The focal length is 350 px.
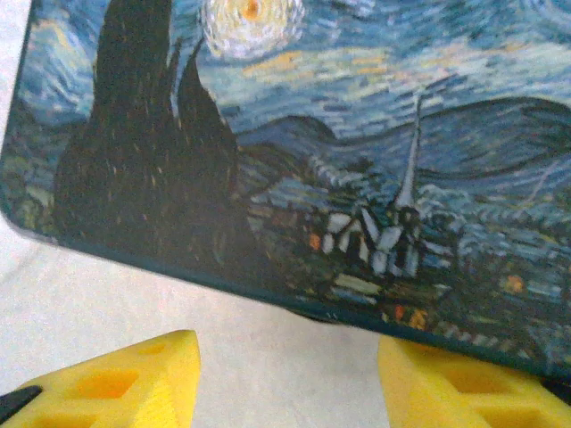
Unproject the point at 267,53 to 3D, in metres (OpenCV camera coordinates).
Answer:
(-0.003, -0.031, 0.066)

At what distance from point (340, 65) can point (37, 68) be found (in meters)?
0.071

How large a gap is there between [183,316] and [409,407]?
11.0 centimetres

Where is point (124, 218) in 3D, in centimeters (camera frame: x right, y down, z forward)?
(-3.3, 0.1, 7.4)

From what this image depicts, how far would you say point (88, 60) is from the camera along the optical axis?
0.255 feet

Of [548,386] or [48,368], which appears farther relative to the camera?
[48,368]

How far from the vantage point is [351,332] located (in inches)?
5.43

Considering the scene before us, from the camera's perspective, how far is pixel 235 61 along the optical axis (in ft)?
0.222

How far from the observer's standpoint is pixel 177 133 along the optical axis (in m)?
0.070

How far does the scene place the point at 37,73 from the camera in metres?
0.081

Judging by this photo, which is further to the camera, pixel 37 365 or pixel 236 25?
pixel 37 365

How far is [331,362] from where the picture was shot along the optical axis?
0.456 ft

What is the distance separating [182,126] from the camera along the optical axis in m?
0.070

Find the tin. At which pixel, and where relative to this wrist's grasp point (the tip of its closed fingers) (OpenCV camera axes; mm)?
(312, 134), offset (4, -50, -29)

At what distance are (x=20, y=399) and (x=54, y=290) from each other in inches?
5.10

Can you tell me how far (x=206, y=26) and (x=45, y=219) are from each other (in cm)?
5.5

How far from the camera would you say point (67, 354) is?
16.8cm

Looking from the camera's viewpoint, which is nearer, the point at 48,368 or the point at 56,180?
the point at 56,180
